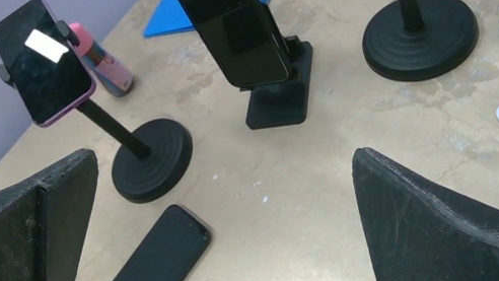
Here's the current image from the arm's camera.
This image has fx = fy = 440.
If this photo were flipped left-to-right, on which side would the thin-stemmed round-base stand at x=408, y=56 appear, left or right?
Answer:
left
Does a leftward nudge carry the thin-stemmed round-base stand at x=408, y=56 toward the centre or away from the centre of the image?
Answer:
toward the centre
